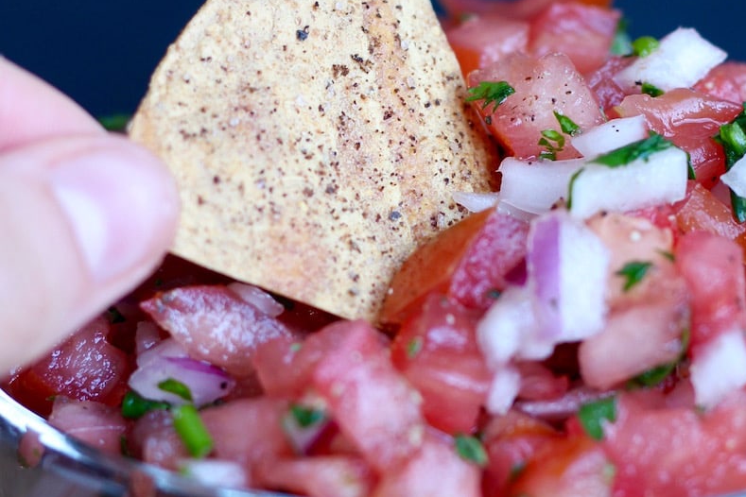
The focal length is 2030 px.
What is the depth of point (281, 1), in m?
0.237
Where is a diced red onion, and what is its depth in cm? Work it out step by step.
Position in the image: (567, 277)
Endpoints: (559, 212), (574, 341)
Size in the image = √((574 - 559)² + (341 - 212)²) = 130 px
Physical size ≈ 1.4 cm
Distance from the camera = focal length · physical size / size in the image = 2030 · 1.4 / 130 = 21.9 cm
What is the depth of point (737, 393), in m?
0.210
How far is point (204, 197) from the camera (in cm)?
22.2
